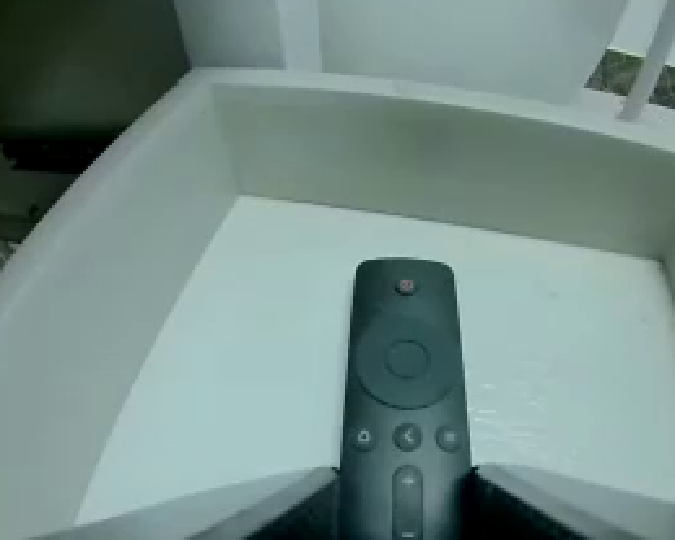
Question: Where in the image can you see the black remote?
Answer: x=406, y=375

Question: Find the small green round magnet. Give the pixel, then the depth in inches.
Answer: No small green round magnet visible

